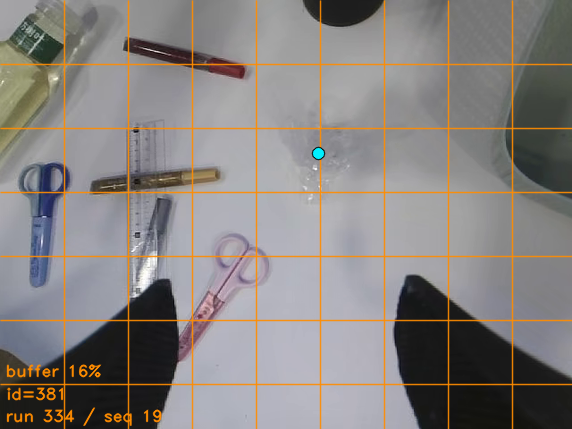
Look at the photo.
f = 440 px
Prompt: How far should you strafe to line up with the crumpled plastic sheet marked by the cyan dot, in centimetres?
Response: right 3.6

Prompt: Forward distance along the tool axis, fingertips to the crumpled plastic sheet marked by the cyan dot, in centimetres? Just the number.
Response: 27.1

